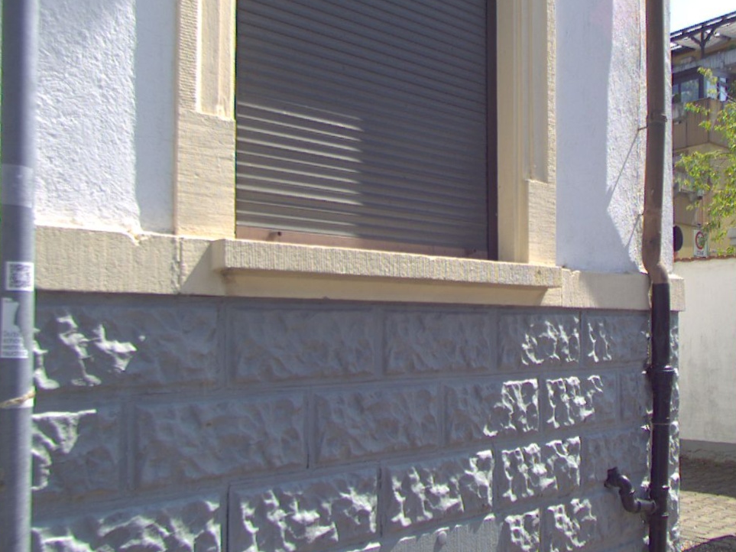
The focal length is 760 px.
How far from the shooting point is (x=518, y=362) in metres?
2.68

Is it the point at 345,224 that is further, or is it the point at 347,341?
the point at 345,224

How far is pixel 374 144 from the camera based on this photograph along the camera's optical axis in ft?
8.36

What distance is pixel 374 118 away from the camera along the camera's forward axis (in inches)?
101

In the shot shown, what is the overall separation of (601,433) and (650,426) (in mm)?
577

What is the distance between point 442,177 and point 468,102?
291 mm

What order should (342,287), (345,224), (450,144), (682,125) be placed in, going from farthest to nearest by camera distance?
1. (682,125)
2. (450,144)
3. (345,224)
4. (342,287)

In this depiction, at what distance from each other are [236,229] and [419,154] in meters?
0.81

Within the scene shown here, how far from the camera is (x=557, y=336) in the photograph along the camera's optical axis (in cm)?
284

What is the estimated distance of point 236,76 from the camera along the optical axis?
2.22 meters

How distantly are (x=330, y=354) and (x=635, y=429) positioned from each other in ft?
22.2

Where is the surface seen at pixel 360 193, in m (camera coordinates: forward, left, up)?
(2.50, 0.02, 0.26)

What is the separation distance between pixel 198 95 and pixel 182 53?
0.11 m

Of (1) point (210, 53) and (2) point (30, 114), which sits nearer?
(2) point (30, 114)

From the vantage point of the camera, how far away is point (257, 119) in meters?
2.28

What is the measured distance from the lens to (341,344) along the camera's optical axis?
2208 millimetres

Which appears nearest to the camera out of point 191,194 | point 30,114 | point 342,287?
point 30,114

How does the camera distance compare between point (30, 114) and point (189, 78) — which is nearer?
point (30, 114)

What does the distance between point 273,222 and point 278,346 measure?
15.8 inches

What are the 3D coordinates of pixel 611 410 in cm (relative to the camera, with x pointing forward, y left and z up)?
(832, -275, -146)

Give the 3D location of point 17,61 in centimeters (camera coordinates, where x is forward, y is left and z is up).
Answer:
(182, 79, 47)

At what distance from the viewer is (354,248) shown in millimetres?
2435

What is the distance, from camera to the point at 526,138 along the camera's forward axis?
290cm
